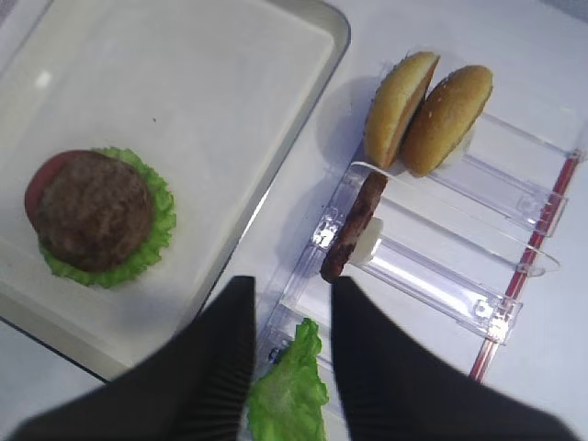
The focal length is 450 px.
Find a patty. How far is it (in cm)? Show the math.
Location: (95, 211)
Endpoints: (70, 263), (121, 162)
Size in pixels = √((121 - 70)² + (263 - 162)²) = 113 px
Actual size ≈ 8.8 cm
Distance from the camera = focal length × actual size / size in pixels = 450 × 8.8 / 113 = 35.0 cm
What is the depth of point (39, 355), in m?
0.38
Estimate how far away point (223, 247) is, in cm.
39.0
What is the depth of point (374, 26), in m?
0.42
